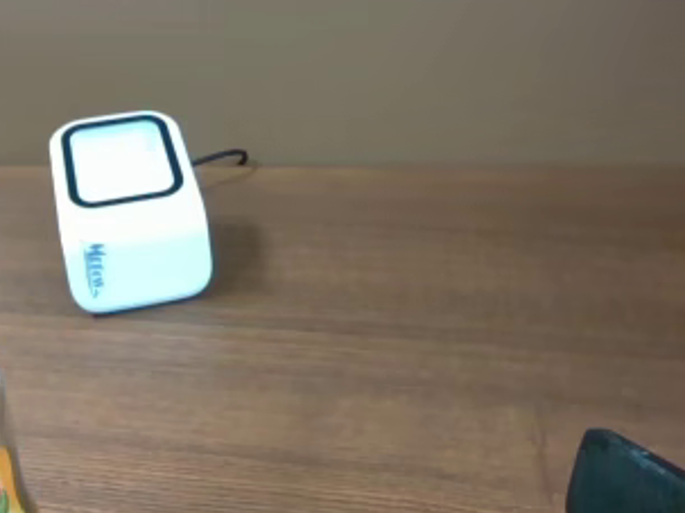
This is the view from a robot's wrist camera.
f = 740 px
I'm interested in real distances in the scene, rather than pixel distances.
1. Straight-line distance, the spot at [25, 421] to the spot at [188, 267]?
0.133 metres
2. If you measured straight from the spot at [555, 412] to the spot at [645, 340] with a ruler, what would you get?
0.085 metres
3. how far away is the spot at [66, 328] from the camera in this shot
0.426 metres
4. which of the spot at [188, 267] and the spot at [401, 175] does the camera see from farther away
The spot at [401, 175]
